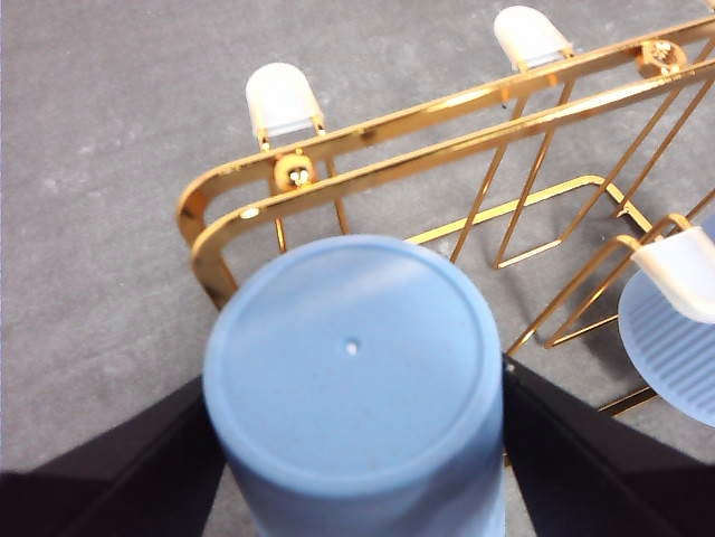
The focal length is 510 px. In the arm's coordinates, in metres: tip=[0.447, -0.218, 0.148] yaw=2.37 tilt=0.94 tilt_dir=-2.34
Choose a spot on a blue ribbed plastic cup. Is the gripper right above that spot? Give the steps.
Blue ribbed plastic cup: pixel (353, 368)
Going straight down, the gripper lands at: (365, 371)
Error right in the picture ≈ -0.002 m
Error up in the picture ≈ -0.016 m
Picture right, in the arm's axes = (cos(yaw), sin(yaw)) = (cos(2.37), sin(2.37)) = (-0.717, 0.697)
Picture up, in the arm's axes = (-sin(yaw), cos(yaw)) = (-0.697, -0.717)
Move = error right × picture right + error up × picture up = -0.002 × (-0.717, 0.697) + (-0.016) × (-0.697, -0.717) = (0.013, 0.010) m
Goal = tip + move = (0.447, -0.218) + (0.013, 0.010) = (0.460, -0.208) m
Length of the move = √(0.013² + 0.010²) = 0.016 m
Lined up (within 0.02 m)? 0.016 < 0.02, so yes
